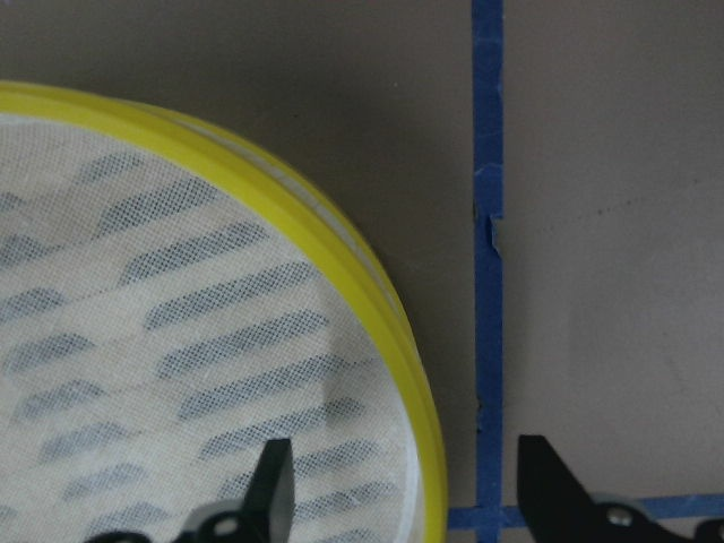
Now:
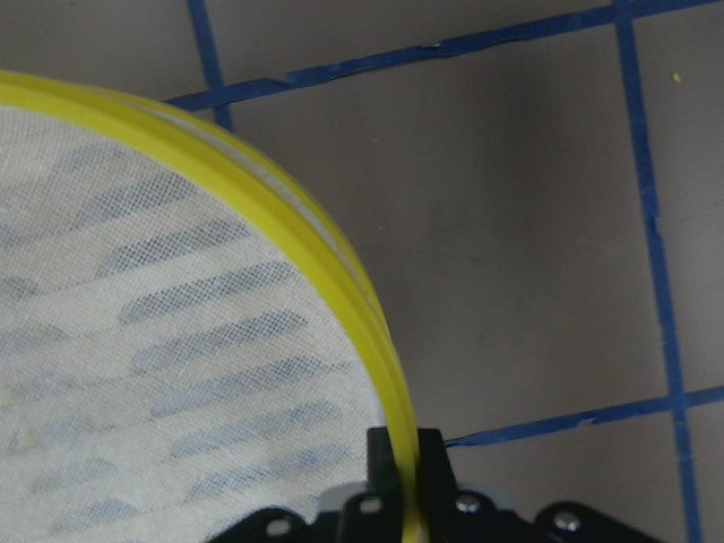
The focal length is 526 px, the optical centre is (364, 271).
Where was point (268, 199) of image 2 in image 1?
moved
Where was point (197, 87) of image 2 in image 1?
out of view
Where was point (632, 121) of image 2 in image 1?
[475, 40]
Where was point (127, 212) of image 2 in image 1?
moved
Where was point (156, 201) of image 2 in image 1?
moved
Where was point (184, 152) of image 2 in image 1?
moved
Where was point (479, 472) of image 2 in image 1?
out of view
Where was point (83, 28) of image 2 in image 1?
out of view
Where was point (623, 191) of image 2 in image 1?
[444, 166]
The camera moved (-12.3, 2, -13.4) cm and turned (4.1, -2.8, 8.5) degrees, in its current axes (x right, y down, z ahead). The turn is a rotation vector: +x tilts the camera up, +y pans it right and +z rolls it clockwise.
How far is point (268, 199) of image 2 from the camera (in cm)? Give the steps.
In image 1: it moved, so can't triangulate
Estimated depth ≈ 11.7 cm
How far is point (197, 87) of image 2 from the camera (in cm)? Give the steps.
In image 1: out of view, so can't triangulate
Estimated depth ≈ 30.5 cm
